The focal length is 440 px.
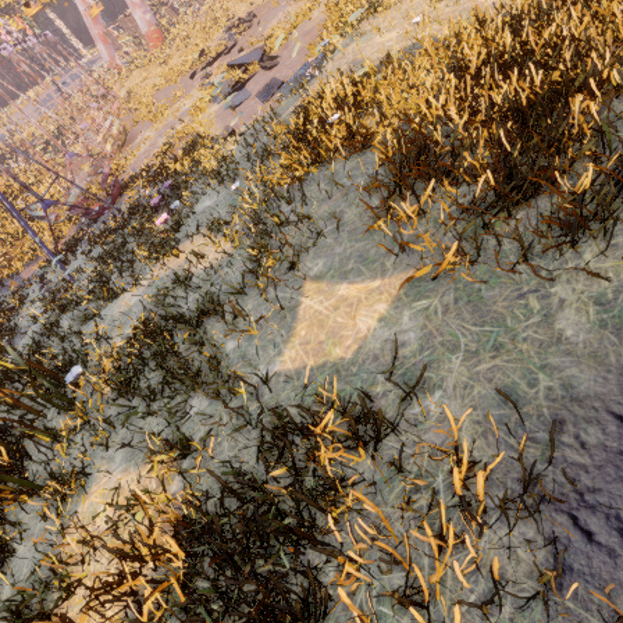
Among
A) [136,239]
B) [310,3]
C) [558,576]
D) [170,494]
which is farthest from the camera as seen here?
[310,3]

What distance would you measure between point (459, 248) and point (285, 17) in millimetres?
20248

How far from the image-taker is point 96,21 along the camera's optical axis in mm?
45448

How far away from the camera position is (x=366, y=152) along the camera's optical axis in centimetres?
644

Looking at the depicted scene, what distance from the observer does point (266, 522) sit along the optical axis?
3.61 meters

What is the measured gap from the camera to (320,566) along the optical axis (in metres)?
3.15

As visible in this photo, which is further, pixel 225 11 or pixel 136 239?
pixel 225 11

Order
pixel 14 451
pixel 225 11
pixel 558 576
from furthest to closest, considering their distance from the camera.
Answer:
pixel 225 11 > pixel 14 451 > pixel 558 576

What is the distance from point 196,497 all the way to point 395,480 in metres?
1.80

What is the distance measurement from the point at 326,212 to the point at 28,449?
214 inches

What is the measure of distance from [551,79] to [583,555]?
4.48m

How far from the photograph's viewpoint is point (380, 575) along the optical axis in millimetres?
2903

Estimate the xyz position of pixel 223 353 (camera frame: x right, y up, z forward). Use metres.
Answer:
(-1.04, -0.50, 5.32)

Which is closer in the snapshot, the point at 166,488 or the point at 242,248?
the point at 166,488

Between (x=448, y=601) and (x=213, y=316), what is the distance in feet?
14.1

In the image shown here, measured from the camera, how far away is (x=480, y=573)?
249cm

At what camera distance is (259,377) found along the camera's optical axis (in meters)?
4.47

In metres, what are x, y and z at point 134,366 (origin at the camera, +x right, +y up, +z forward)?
(-2.28, -0.70, 5.86)

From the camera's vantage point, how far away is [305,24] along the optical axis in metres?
16.8

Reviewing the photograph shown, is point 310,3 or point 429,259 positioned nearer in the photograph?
point 429,259

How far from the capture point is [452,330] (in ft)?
12.3

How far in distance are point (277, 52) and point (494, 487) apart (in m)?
19.1

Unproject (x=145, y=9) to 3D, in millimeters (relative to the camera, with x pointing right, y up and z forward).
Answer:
(-15049, 27570, 40921)
